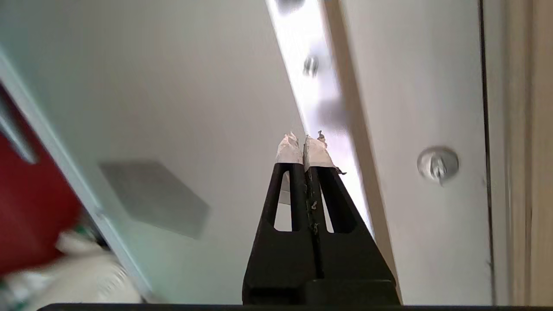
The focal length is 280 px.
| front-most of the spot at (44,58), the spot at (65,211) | The spot at (44,58). |
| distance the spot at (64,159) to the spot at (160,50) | 0.292 m. |
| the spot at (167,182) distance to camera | 0.472 m. |
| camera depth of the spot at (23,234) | 0.573 m. |
